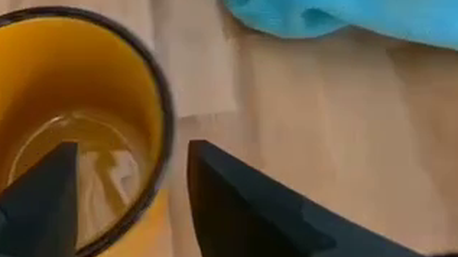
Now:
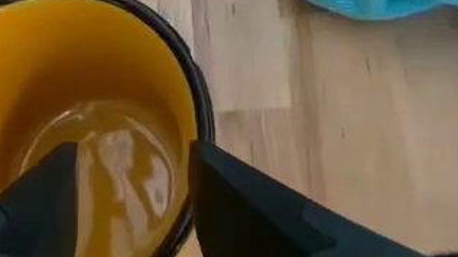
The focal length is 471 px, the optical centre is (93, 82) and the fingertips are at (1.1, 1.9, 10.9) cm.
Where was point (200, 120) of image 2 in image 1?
[168, 122]
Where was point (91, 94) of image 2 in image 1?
[74, 101]
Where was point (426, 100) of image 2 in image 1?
[340, 101]
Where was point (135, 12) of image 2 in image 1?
[115, 31]
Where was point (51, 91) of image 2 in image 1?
[38, 100]
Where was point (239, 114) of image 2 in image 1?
[194, 118]
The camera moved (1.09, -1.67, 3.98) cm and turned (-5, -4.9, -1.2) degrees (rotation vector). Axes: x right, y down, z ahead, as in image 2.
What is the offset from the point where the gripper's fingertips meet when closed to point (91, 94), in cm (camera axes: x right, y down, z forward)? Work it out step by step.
Match in image 1: (74, 101)
Lens distortion: small
Without the rotation = (74, 101) rotated by (5, 4.9, 1.2) degrees = (114, 60)
Disparity in y = 60 - 94 = -34 px
Pixels from centre = 60 - 82 = -22 px
Depth = (focal length * move down - pixels from centre * move ahead) / disparity = (471 * (-1.67) - (-22) * 3.98) / (-34) = (-786.57 - (-87.56)) / (-34) = -699.01 / (-34) = 20.6 cm
Right of the camera = (x - centre x) * depth / focal length = (91 - 93) * 20.6 / 471 = -0.1 cm
Down from the camera = (y - centre y) * depth / focal length = (94 - 82) * 20.6 / 471 = 0.5 cm
Offset = (right, down, depth) - fingertips = (-0.1, 0.5, 20.6) - (1.1, 1.9, 10.9) = (-1.2, -1.4, 9.7) cm
If I closed now, would that point be between the fingertips? no
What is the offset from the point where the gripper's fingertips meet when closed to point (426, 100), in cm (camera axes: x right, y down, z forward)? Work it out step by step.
Match in image 1: (340, 101)
Lens distortion: small
Without the rotation = (340, 101) rotated by (5, 4.9, 1.2) degrees = (394, 66)
Disparity in y = 66 - 100 = -34 px
Pixels from centre = 66 - 82 = -16 px
Depth = (focal length * move down - pixels from centre * move ahead) / disparity = (471 * (-1.67) - (-16) * 3.98) / (-34) = (-786.57 - (-63.68)) / (-34) = -722.89 / (-34) = 21.3 cm
Right of the camera: about 15.3 cm
Down from the camera: about 0.8 cm
Offset = (right, down, depth) - fingertips = (15.3, 0.8, 21.3) - (1.1, 1.9, 10.9) = (14.2, -1.1, 10.4) cm
If I closed now, would that point be between the fingertips? no
